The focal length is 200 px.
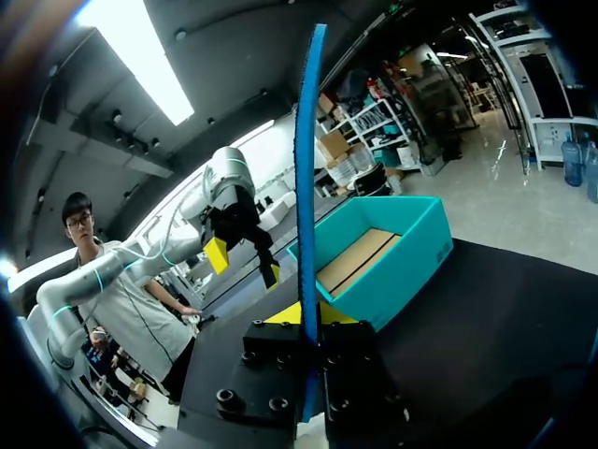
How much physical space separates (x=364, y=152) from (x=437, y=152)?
124.1 cm

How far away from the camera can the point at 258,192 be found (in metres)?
3.857

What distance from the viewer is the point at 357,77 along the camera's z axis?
89.69 inches

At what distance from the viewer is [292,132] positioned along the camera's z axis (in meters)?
4.502

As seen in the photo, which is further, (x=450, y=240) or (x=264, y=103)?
(x=264, y=103)

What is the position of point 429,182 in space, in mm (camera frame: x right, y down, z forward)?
(1716, -697, 2453)

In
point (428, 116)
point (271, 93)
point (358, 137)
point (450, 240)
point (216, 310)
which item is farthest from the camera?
point (271, 93)

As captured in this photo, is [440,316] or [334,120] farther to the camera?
[334,120]

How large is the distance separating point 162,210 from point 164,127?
2.134 meters

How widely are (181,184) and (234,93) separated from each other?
2453 mm

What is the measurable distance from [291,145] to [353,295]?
4800 millimetres

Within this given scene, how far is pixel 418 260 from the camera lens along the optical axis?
13.18 inches

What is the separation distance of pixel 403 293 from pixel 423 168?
9.876ft

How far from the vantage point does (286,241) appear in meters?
1.247

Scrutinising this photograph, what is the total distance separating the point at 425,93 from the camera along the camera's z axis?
3362 millimetres

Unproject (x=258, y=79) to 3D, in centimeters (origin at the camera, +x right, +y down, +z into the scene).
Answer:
(-117.5, -329.0, 325.4)

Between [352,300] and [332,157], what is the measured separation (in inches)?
98.33

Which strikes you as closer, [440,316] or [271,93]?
[440,316]

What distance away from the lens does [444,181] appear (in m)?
2.212

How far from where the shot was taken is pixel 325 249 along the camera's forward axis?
671 mm

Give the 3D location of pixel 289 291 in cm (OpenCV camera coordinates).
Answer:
(-8.2, 21.9, 68.0)

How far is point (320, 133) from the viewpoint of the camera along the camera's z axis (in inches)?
180.80

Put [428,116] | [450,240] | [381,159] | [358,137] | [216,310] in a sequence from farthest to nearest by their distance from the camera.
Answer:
[358,137]
[381,159]
[428,116]
[216,310]
[450,240]
